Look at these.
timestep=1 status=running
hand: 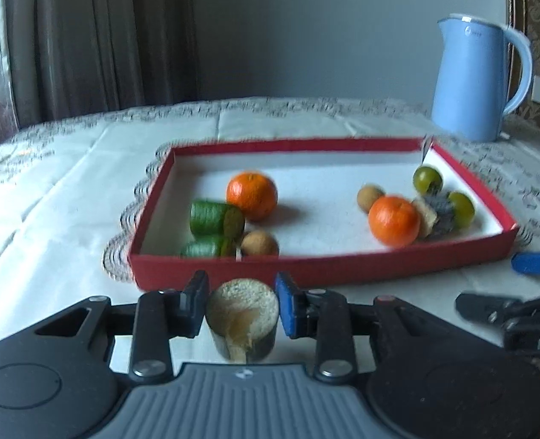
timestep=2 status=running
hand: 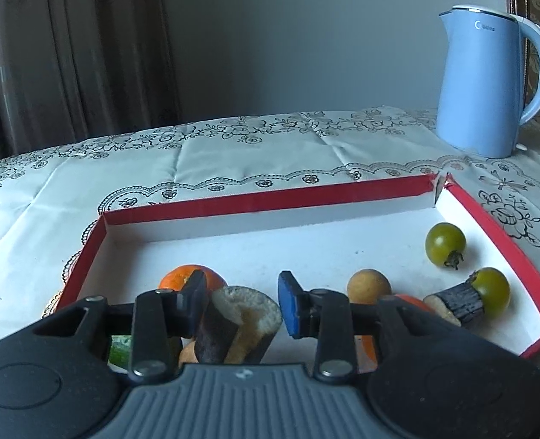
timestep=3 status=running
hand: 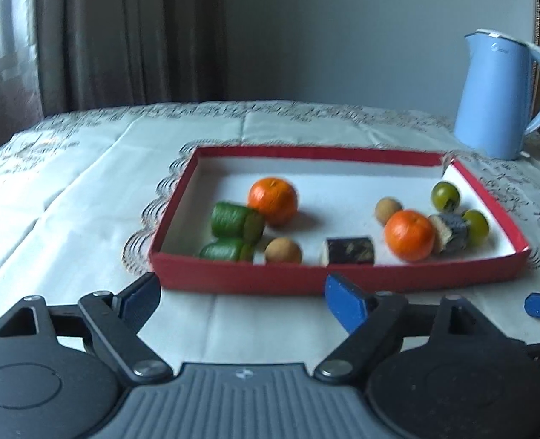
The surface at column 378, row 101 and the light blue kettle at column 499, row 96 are 76.3 cm apart.
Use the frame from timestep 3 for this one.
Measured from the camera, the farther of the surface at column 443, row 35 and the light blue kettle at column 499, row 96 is the surface at column 443, row 35.
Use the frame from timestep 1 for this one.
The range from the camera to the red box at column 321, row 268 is 19.8 cm.
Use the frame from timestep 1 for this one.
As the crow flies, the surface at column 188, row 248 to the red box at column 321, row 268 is 8.9 cm.
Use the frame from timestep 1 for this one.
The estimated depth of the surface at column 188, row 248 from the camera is 21.0 cm.
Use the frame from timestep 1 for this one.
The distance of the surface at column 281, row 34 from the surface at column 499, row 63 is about 88.8 cm.
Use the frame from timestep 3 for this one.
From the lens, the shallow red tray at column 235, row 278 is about 20.3 cm away.
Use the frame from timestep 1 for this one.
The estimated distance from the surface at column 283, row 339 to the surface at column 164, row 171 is 20.0 cm.
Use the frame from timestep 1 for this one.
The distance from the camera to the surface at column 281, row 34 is 108.9 cm.
